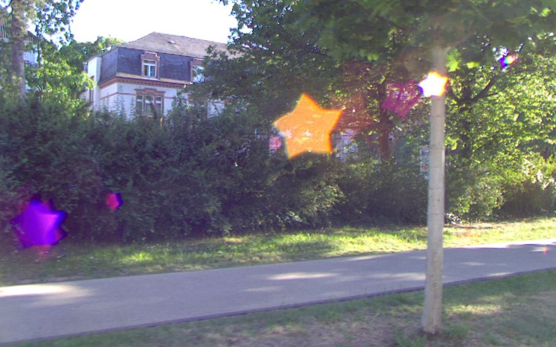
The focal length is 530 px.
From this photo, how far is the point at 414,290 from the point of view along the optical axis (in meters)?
7.39

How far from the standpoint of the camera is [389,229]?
41.1 ft

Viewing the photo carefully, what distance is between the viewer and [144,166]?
335 inches

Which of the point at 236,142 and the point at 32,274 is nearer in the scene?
the point at 32,274

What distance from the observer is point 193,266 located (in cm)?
843

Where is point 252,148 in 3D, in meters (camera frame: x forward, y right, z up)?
(9.90, -0.49, 0.46)

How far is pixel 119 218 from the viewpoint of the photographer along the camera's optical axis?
316 inches

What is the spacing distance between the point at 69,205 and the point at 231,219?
11.3 ft

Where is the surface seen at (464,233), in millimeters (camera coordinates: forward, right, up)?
(13308, 4296, -1345)

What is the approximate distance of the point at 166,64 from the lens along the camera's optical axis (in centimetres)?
5304

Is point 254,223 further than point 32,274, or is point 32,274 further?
point 254,223

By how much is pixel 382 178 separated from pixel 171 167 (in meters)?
6.15

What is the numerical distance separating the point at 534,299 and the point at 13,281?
6.81m

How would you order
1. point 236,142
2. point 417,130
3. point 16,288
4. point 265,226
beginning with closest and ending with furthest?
point 16,288
point 236,142
point 265,226
point 417,130

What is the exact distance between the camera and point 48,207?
720 centimetres

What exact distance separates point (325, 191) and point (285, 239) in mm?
1252

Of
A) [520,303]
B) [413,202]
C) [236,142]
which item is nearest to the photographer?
[520,303]

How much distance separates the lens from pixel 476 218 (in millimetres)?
14667

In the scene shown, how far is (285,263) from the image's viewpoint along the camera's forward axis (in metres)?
8.75

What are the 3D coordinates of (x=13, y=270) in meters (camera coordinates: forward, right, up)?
(6.79, -3.62, -1.28)

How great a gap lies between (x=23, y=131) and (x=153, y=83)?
151 feet

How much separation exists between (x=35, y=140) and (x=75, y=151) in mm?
847

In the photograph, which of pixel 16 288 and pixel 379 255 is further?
pixel 379 255
